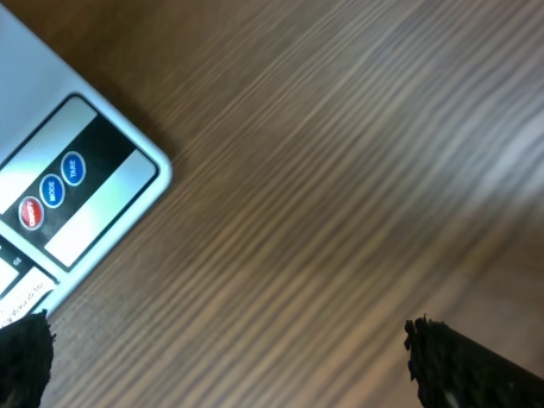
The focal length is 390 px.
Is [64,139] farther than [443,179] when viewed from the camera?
No

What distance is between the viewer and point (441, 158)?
0.238 metres

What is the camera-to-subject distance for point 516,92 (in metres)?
0.249

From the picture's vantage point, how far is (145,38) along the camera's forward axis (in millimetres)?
201

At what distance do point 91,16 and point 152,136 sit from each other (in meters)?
0.071

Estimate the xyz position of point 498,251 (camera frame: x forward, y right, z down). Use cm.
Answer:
(24.6, 13.7, 2.9)

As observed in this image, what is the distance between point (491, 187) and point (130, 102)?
0.712 feet

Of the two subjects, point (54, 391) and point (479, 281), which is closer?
point (54, 391)

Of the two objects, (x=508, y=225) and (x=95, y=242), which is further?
(x=508, y=225)

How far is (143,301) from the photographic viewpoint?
20.0 centimetres

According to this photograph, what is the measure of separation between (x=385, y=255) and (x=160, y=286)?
128 mm

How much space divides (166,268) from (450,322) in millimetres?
171

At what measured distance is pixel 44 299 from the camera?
0.574ft

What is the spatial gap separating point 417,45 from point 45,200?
8.71 inches

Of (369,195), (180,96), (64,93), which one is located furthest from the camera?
(369,195)

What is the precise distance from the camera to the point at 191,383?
0.676ft

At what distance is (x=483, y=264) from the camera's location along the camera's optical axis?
0.244 meters

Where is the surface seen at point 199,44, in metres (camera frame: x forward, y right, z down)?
(0.207, -0.040, -0.087)

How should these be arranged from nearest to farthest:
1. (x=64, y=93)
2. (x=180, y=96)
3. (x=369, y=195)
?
(x=64, y=93), (x=180, y=96), (x=369, y=195)

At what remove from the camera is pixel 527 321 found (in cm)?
25.0

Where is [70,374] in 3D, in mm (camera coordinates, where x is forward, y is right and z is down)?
(193, -105, 89)

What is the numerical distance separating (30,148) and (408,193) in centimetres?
20.2

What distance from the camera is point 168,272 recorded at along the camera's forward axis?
203 millimetres
